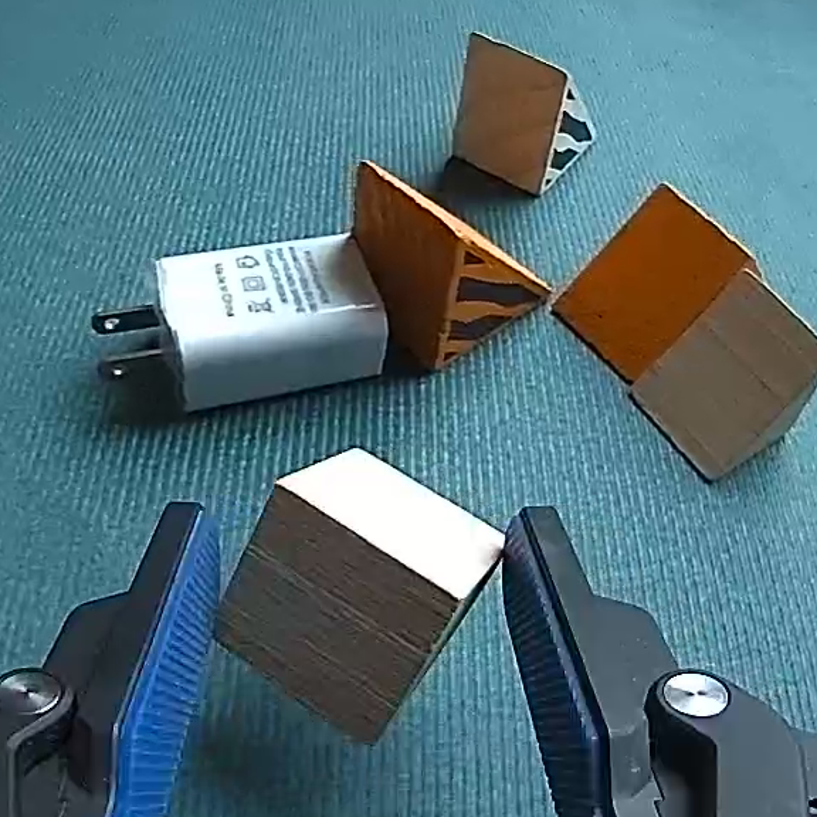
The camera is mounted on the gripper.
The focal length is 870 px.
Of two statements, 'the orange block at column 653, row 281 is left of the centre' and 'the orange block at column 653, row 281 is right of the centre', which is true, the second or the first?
The second.
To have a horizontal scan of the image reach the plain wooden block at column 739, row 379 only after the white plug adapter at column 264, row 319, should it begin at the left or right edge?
Left.
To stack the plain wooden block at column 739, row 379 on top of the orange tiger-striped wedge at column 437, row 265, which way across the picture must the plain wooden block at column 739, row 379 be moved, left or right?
Left.
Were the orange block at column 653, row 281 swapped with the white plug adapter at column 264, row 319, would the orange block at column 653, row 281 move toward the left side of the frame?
Yes.
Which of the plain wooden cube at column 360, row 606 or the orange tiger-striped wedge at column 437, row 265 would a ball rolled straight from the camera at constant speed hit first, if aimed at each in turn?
The plain wooden cube.
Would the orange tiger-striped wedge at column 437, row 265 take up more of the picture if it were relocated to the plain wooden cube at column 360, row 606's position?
Yes.
